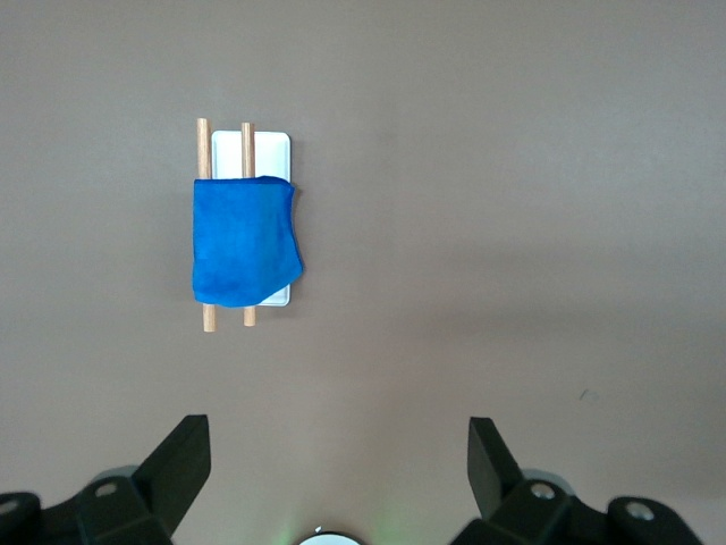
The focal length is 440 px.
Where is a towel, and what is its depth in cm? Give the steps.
Position in the image: (245, 246)
Opposite edges: (242, 178), (248, 305)
Size in pixels = √((248 − 242)² + (305 − 178)²) = 127 px
Real size ≈ 14.9 cm
Distance = focal length × real size / size in pixels = 440 × 14.9 / 127 = 51.6 cm
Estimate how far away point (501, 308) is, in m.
0.636
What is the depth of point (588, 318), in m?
0.636
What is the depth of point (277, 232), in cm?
57.1
